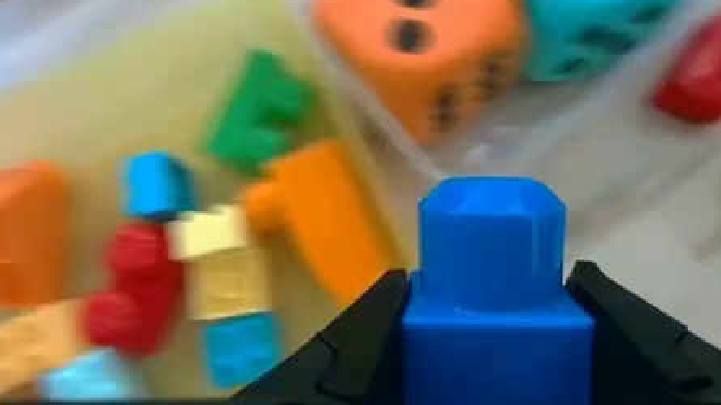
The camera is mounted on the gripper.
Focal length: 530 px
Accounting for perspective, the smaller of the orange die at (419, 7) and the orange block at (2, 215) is the orange block.
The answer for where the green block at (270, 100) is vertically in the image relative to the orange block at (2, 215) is up.
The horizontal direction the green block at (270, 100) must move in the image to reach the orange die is right.
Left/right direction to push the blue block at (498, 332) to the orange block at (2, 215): left.
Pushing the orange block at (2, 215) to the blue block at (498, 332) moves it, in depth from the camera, closer
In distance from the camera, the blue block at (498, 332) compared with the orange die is closer.
